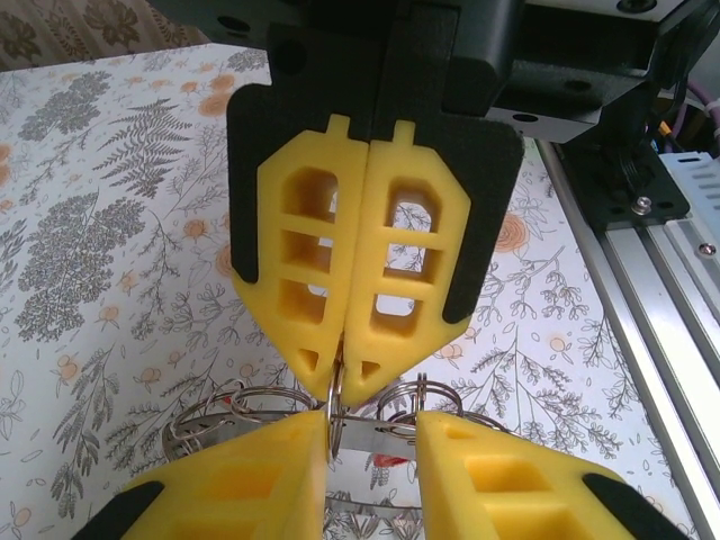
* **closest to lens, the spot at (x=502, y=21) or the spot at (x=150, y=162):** the spot at (x=502, y=21)
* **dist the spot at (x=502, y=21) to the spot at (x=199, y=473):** 0.09 m
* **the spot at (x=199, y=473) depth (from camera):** 0.07 m
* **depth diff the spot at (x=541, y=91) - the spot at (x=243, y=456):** 0.03 m
